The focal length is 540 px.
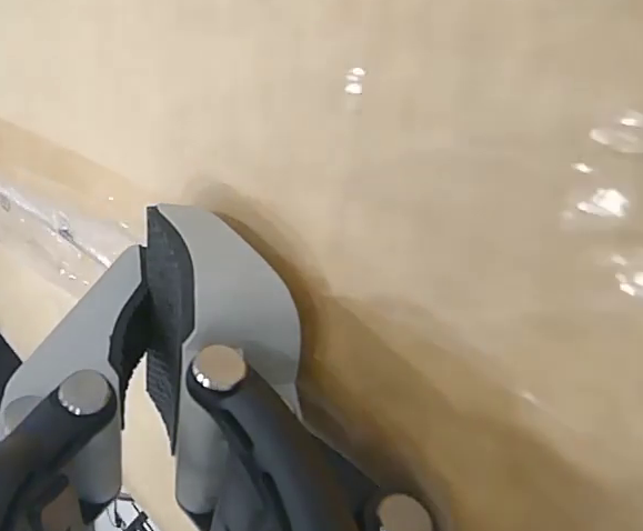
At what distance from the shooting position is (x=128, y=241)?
0.14 m

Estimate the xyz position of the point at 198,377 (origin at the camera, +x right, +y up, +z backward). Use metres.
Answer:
(-0.018, -0.017, -0.078)

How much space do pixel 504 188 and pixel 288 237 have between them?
1.57 inches

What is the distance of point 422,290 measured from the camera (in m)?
0.09

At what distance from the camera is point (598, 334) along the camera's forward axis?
77 millimetres

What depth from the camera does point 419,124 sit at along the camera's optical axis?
79mm

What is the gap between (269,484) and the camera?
70 mm

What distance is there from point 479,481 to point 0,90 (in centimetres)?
16.7

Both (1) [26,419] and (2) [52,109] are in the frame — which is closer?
(1) [26,419]

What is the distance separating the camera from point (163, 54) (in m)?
0.10

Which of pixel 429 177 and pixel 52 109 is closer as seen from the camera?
pixel 429 177

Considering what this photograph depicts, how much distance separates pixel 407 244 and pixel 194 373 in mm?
38

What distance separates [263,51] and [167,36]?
0.087 feet

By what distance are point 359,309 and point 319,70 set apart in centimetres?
4.1

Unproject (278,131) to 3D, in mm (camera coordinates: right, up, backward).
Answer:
(-8, 23, -95)

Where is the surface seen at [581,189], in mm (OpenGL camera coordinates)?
(29, 9, -71)

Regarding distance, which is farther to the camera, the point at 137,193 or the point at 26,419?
the point at 137,193

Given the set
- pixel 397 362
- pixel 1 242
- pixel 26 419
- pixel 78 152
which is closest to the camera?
pixel 26 419

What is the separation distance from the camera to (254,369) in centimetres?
8.4

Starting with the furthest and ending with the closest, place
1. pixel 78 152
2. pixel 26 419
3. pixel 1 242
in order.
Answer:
pixel 1 242 > pixel 78 152 > pixel 26 419

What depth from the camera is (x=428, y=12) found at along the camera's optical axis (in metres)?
0.07

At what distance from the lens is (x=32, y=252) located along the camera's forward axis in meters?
0.19
